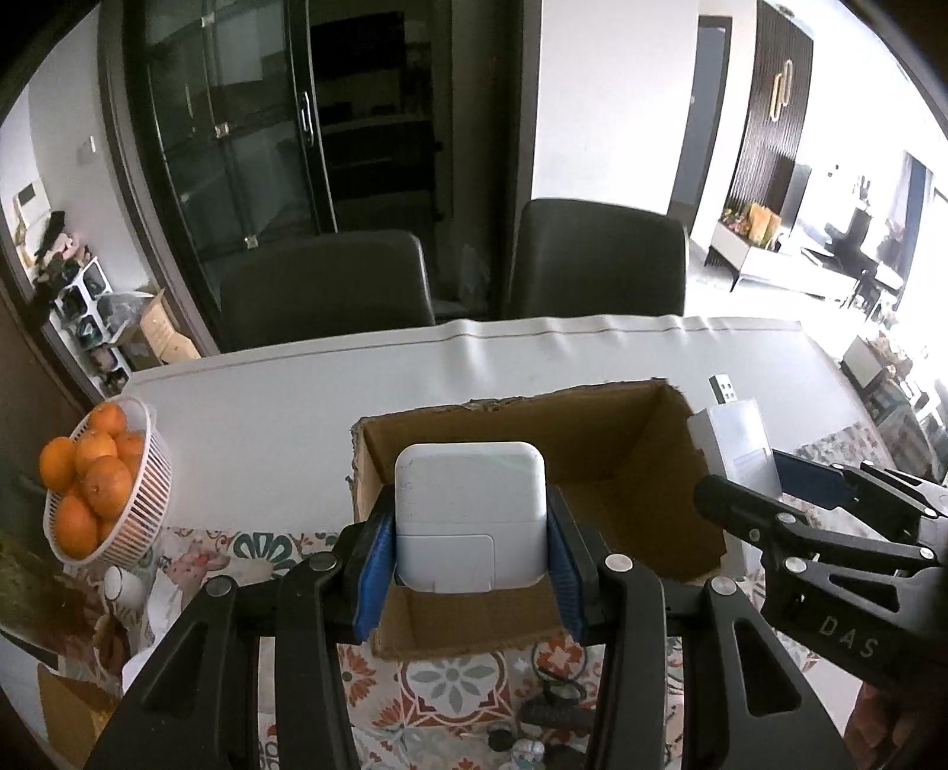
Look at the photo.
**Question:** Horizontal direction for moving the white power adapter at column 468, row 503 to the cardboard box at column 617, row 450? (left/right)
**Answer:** right

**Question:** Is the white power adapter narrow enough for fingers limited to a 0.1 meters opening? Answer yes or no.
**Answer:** Yes.

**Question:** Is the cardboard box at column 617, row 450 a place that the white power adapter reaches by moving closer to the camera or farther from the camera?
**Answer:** farther

